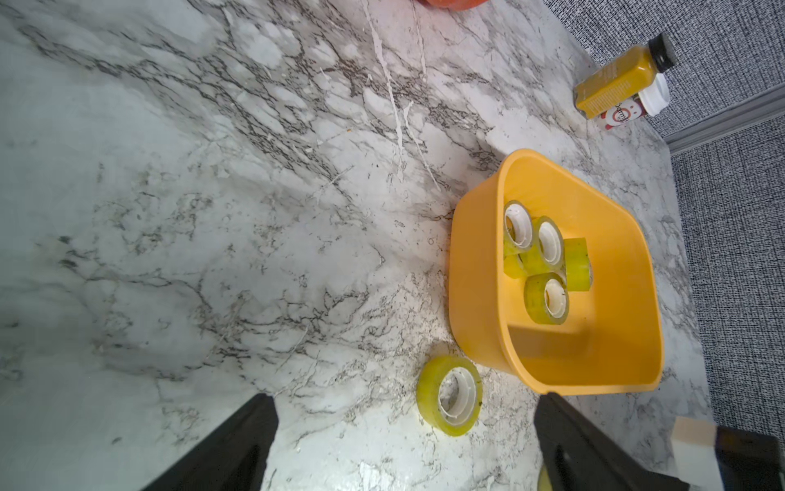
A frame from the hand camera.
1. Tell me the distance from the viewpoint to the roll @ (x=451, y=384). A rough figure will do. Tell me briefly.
Roughly 8 inches.
